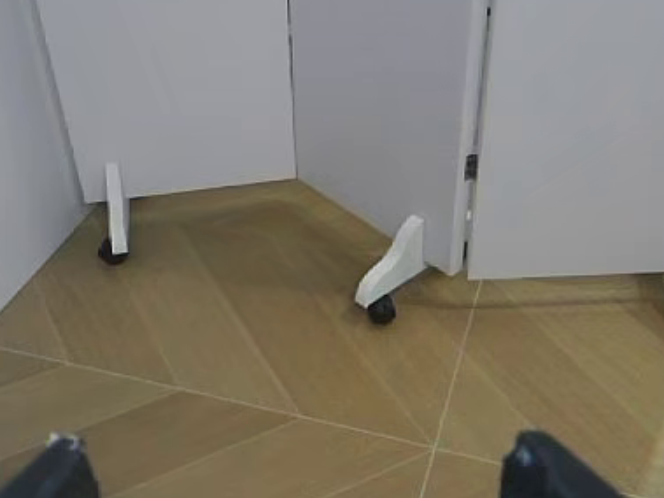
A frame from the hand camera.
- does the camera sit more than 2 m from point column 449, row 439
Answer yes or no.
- No.
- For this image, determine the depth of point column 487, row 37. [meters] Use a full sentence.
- From the lens, point column 487, row 37 is about 1.144 m away.
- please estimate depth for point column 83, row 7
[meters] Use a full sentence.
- Point column 83, row 7 sits 1.362 m from the camera.
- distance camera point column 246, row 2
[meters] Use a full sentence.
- Point column 246, row 2 has a depth from the camera of 1.381 m.
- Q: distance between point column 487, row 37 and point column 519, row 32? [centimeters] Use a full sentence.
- Point column 487, row 37 and point column 519, row 32 sit about 4.1 cm from each other.
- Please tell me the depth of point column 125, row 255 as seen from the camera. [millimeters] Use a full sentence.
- Seen from the camera, point column 125, row 255 lies at a depth of 1540 mm.
